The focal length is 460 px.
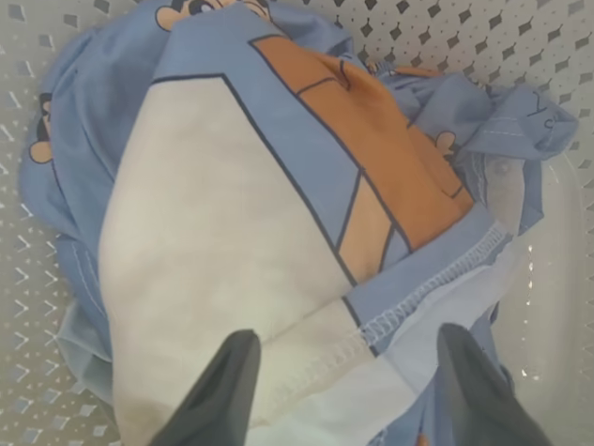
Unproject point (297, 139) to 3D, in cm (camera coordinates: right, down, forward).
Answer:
(0.1, -2.1, 12.3)

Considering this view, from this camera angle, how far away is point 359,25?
173mm

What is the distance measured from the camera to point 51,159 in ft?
0.587

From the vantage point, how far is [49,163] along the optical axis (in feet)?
0.587

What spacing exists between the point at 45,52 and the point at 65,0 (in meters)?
0.019

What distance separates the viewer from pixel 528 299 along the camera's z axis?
0.203 metres

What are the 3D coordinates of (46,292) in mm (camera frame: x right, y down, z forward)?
(-92, 26, 184)

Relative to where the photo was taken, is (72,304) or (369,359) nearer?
(369,359)

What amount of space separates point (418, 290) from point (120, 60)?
0.402 feet

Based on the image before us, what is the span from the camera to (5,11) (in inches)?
5.97

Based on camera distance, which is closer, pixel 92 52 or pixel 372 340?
pixel 372 340

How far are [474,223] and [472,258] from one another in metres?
0.012

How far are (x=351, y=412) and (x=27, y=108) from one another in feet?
0.492

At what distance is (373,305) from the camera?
11.5cm

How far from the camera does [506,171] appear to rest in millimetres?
185

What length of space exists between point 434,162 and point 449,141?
0.136 feet

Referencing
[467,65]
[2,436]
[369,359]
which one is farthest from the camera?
[467,65]

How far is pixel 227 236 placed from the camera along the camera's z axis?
125mm

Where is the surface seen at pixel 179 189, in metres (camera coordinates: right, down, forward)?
(-0.031, -0.009, 0.131)

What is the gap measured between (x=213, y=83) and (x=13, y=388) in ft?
0.398

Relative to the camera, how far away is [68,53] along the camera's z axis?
6.74 inches

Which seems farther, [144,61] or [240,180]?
[144,61]

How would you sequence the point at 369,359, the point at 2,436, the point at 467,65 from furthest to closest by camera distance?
the point at 467,65, the point at 2,436, the point at 369,359
